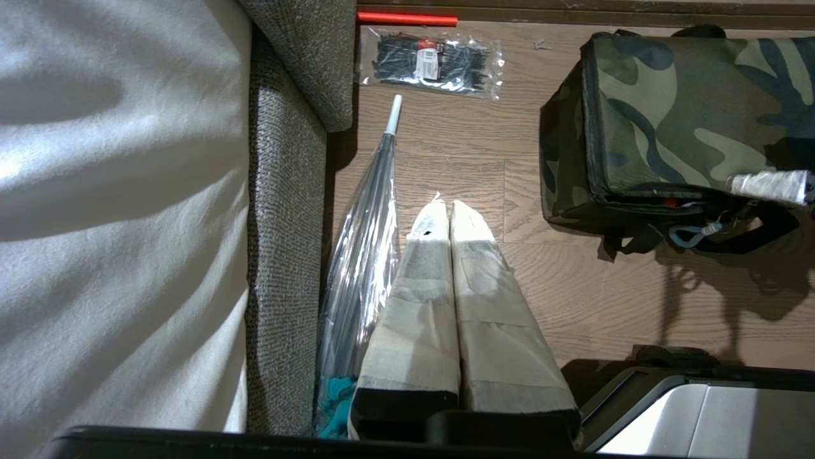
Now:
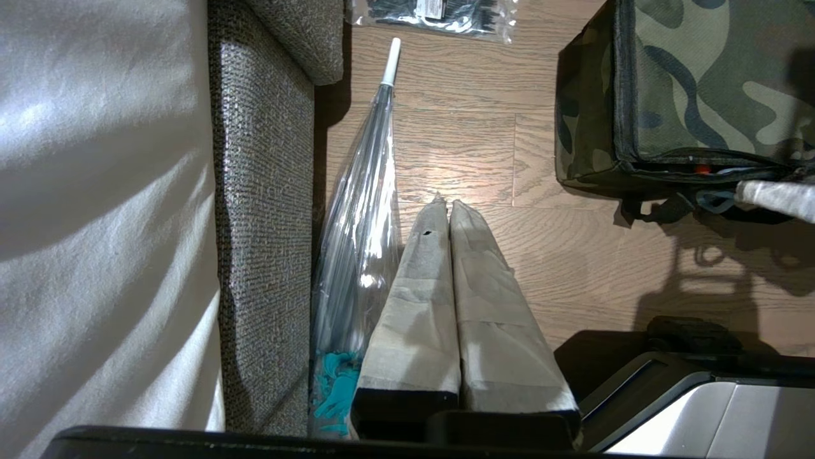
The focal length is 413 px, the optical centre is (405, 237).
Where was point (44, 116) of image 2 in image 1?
[154, 123]
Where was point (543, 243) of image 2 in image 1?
[533, 276]
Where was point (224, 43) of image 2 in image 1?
[261, 89]
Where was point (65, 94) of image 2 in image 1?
[165, 111]
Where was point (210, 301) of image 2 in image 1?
[239, 298]
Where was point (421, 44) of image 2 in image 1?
[420, 101]
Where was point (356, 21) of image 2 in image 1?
[363, 81]
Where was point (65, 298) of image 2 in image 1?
[151, 258]
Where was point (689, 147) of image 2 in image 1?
[653, 182]
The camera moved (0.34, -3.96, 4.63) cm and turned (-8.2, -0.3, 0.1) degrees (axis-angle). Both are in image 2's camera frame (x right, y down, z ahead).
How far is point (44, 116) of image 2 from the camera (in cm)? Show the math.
Same point in image 1: (154, 123)
Lens distortion: small
With the camera's turn undone = (154, 123) rotated by (8.2, 0.3, -0.1) degrees = (144, 57)
Disparity in x = 144 − 44 = 100 px
Pixels from centre = 144 − 405 = -261 px
Depth = (focal length × move right − pixels from centre × move ahead) ÷ disparity = (413 × 0.34 − (-261) × 4.63) ÷ 100 = (140.42 − (-1208.43)) ÷ 100 = 1348.85 ÷ 100 = 13.5 cm
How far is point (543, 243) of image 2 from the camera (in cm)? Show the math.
Same point in image 1: (533, 276)
Lens distortion: small
With the camera's turn undone = (533, 276) rotated by (8.2, 0.3, -0.1) degrees = (535, 217)
Disparity in y = 217 − 243 = -26 px
Pixels from centre = 217 − 237 = -20 px
Depth = (focal length × move down − pixels from centre × move ahead) ÷ disparity = (413 × (-3.96) − (-20) × 4.63) ÷ (-26) = (-1635.48 − (-92.6)) ÷ (-26) = -1542.88 ÷ (-26) = 59.3 cm
